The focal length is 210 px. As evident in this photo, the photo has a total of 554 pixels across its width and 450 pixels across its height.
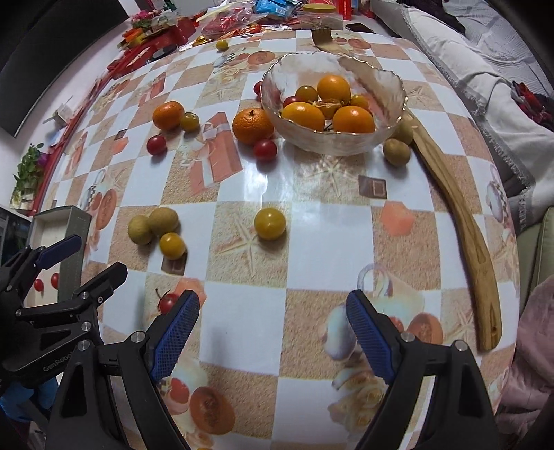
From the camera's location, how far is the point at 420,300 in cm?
12.8

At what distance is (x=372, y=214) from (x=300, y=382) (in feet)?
0.453

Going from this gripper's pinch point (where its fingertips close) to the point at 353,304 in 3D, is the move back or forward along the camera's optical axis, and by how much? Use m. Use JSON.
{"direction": "back", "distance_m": 0.021}

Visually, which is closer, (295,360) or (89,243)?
(295,360)

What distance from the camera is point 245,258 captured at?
15.9cm

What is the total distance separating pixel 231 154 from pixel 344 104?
119 millimetres

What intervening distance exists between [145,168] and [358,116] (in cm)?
22.5

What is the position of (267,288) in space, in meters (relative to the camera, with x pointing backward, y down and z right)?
(-0.150, 0.038, -0.003)

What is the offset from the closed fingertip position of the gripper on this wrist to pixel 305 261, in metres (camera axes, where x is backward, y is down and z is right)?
(-0.022, -0.018, 0.023)

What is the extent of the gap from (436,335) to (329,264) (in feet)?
0.363

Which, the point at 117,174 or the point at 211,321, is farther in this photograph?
the point at 117,174

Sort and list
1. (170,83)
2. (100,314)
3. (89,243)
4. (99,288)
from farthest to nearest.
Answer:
1. (170,83)
2. (89,243)
3. (100,314)
4. (99,288)

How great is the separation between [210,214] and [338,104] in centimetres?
14.9

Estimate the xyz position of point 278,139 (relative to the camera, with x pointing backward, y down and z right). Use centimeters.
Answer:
(-18.5, -9.1, 0.6)

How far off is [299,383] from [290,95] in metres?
0.260

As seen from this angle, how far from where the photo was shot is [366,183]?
160 millimetres

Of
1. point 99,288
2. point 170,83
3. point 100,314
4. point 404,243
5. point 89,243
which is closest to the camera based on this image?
point 99,288

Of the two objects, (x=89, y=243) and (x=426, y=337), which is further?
(x=89, y=243)

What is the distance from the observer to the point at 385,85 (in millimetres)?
143

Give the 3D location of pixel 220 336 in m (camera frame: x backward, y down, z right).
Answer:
(-0.145, 0.076, -0.039)

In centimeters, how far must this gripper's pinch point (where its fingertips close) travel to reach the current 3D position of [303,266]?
3.3

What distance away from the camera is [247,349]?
140 millimetres

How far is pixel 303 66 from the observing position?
163 mm

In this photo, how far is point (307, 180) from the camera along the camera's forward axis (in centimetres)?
16.8

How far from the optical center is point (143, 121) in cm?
23.8

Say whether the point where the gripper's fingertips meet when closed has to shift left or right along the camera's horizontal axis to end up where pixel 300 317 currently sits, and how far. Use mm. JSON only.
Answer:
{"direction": "right", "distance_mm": 19}

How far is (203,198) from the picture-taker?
0.179 meters
